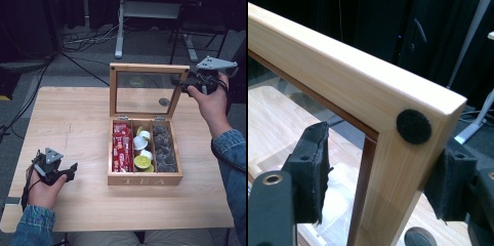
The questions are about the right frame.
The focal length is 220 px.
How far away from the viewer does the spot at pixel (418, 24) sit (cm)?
140 cm
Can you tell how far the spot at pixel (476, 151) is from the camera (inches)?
64 in
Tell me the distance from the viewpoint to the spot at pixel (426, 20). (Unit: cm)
151 cm
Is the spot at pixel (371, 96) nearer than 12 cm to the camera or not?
Yes
